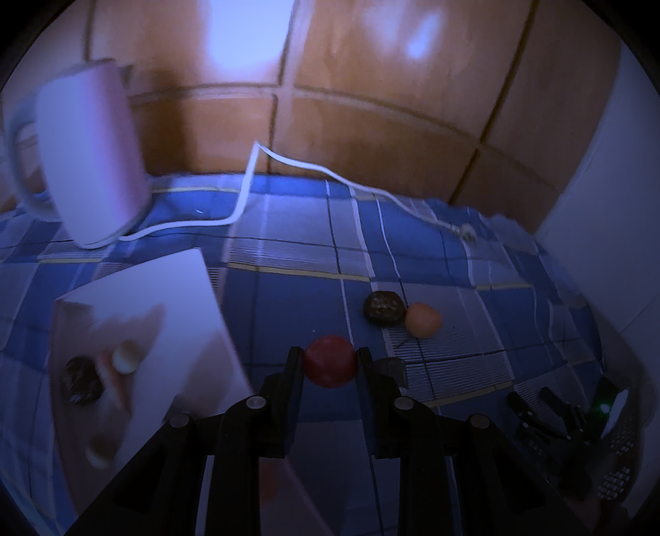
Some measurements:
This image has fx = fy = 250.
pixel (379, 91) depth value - 0.31 m.
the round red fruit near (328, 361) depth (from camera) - 0.11 m.
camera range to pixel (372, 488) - 0.15 m.
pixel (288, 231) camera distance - 0.32 m.
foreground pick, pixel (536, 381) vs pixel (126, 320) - Pixel (126, 320).
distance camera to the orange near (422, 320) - 0.24 m.
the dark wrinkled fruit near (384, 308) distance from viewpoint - 0.25 m.
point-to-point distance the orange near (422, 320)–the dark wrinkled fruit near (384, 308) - 0.04 m.
